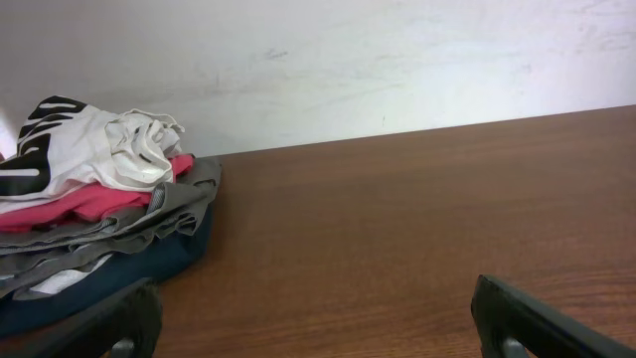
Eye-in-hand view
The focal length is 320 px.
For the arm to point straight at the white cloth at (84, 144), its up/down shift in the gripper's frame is 52 mm down.
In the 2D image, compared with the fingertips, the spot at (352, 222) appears higher.
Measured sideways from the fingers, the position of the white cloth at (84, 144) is 265 mm to the left.
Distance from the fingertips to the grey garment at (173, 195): 277 mm.
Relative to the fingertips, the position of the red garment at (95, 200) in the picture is higher.
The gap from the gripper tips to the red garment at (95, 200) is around 323 mm.
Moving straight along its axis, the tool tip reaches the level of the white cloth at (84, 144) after 271 mm.
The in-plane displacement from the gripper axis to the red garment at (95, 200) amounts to 227 mm to the left and 90 mm down.
